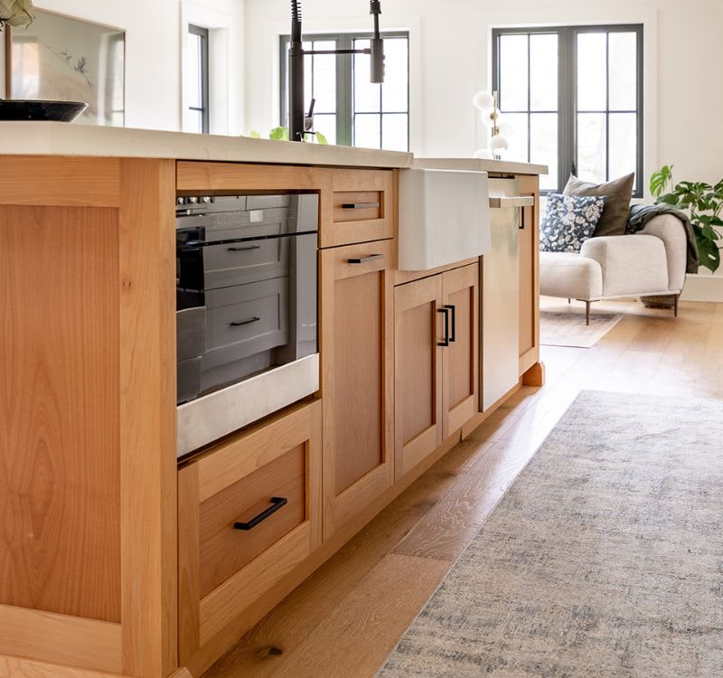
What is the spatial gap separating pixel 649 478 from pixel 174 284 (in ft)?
5.86

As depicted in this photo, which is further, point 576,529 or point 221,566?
point 576,529

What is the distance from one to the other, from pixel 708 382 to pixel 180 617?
3.25 m

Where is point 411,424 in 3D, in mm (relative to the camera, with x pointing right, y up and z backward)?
(134, -227, -2553)

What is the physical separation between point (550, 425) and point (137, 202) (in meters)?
2.33

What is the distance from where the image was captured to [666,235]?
6281mm

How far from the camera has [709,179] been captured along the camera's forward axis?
7254mm

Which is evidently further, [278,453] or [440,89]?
[440,89]

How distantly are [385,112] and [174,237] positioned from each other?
6.96m

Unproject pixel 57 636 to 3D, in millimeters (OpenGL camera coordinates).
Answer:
(-464, -454, -1463)

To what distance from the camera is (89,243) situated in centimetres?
138

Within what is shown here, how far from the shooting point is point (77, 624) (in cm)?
144

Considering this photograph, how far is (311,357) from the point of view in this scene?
189cm

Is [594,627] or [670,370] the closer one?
[594,627]

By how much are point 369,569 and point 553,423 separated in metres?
1.51

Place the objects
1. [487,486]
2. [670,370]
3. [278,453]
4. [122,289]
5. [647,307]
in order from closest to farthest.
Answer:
[122,289] → [278,453] → [487,486] → [670,370] → [647,307]

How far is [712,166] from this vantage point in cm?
725

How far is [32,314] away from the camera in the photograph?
143 centimetres

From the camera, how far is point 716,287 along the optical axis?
284 inches

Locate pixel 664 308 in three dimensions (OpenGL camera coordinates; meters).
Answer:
(2.13, 0.21, -6.75)

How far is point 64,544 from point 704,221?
20.8 feet

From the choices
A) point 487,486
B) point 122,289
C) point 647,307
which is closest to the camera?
point 122,289

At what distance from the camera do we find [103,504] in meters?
1.42
